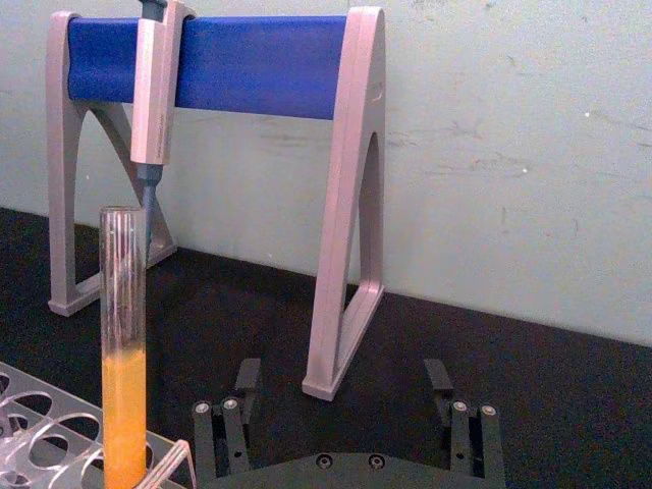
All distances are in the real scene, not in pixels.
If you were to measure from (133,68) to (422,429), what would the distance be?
0.36m

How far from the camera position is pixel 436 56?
351 mm

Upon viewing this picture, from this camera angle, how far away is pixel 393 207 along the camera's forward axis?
419 millimetres

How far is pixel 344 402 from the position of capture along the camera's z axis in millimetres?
309

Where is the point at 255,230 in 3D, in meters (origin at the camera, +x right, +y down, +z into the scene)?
(-0.084, -0.017, 0.494)

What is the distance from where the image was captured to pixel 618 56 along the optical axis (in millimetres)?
309

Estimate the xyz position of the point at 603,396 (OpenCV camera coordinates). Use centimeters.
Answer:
(22.4, 12.2, 31.8)

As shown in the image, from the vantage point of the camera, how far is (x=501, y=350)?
0.36 meters

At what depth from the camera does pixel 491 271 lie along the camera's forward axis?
1.345 ft

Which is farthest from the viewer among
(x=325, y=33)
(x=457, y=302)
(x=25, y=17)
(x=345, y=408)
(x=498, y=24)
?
(x=25, y=17)

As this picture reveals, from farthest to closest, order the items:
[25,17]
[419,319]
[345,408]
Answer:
1. [25,17]
2. [419,319]
3. [345,408]

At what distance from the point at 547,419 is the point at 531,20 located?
1.020ft

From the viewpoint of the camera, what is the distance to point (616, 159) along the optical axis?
0.34 metres

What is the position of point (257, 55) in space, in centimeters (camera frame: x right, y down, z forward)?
(-4.7, -13.5, 28.4)

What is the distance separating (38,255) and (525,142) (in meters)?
0.58

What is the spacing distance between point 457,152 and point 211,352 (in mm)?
292

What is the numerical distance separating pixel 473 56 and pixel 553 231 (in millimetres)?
177

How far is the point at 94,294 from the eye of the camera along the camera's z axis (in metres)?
0.42

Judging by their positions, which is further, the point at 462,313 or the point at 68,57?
the point at 462,313

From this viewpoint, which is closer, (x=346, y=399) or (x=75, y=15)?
(x=346, y=399)

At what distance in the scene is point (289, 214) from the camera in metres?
0.47

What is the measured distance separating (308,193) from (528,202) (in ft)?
0.73

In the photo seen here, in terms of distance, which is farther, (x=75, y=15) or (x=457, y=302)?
(x=457, y=302)
